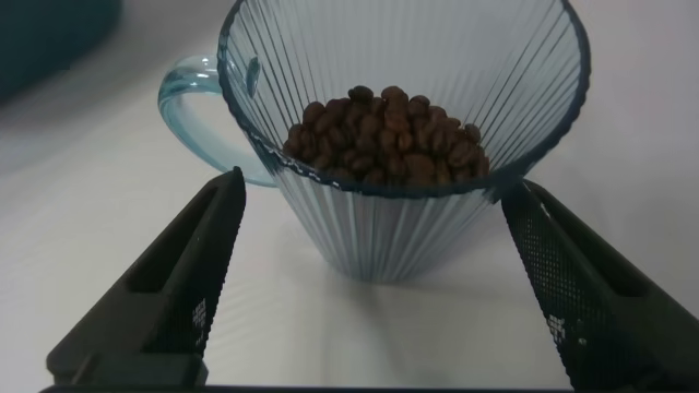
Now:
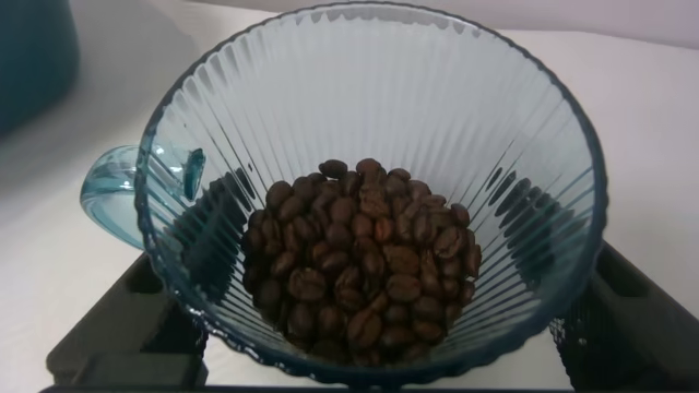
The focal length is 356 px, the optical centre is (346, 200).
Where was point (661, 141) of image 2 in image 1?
[671, 84]
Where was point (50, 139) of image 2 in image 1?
[101, 73]
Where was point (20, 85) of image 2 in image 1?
[74, 21]
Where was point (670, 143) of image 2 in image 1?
[679, 86]
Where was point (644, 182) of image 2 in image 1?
[649, 122]
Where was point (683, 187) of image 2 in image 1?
[686, 126]
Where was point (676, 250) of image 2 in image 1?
[670, 182]
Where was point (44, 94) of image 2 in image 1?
[93, 32]
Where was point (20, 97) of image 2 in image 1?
[74, 33]
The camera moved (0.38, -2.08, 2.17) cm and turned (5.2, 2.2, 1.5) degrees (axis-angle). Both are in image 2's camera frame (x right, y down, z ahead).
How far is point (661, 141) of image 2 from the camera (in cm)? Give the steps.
Same point in image 1: (671, 84)
Lens distortion: small
With the camera's turn undone = (671, 84) rotated by (-5.2, -2.2, -1.5) degrees = (637, 114)
Disparity in y = 114 - 141 = -27 px
Pixels from centre = 114 - 200 = -86 px
Depth = (focal length × move down - pixels from centre × move ahead) / disparity = (356 × (-2.08) - (-86) × 2.17) / (-27) = (-740.48 - (-186.62)) / (-27) = -553.86 / (-27) = 20.5 cm
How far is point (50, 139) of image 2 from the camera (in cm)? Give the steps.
Same point in image 1: (101, 73)
Lens distortion: small
With the camera's turn undone = (101, 73) rotated by (-5.2, -2.2, -1.5) degrees = (85, 112)
Disparity in x = 85 - 50 = 35 px
Pixels from centre = 85 - 346 = -261 px
Depth = (focal length × move right - pixels from centre × move ahead) / disparity = (356 × 0.38 - (-261) × 2.17) / 35 = (135.28 - (-566.37)) / 35 = 701.65 / 35 = 20.0 cm
